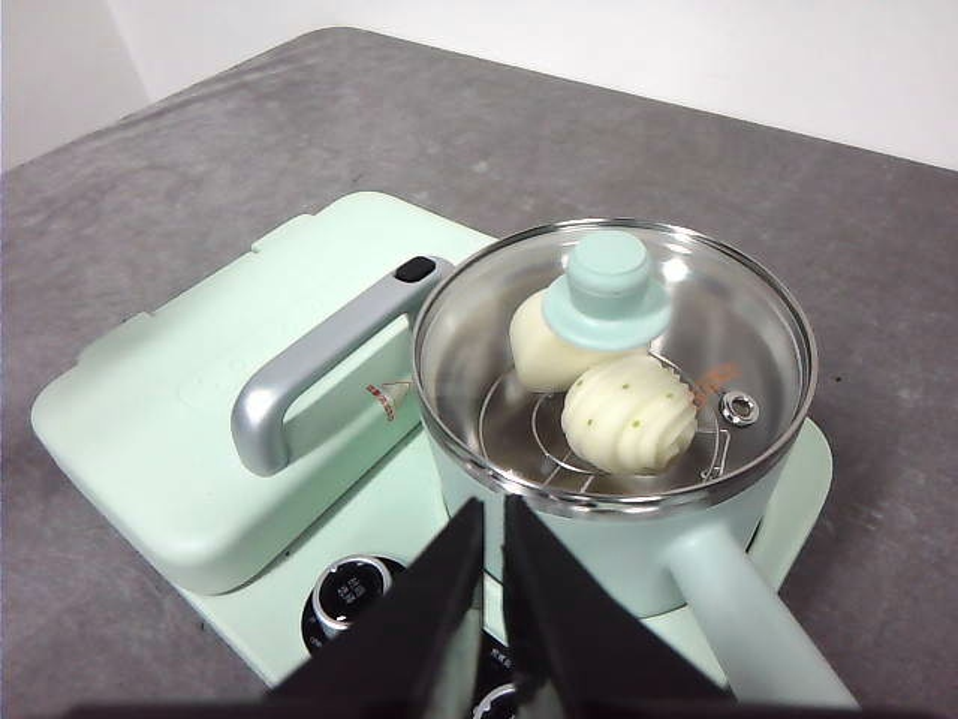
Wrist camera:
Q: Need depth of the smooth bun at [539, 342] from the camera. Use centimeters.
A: Depth: 30.7 centimeters.
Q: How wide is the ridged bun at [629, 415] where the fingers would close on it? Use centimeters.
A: Somewhere near 5.4 centimeters.
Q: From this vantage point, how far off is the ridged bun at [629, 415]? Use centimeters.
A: It's 27.1 centimeters away.
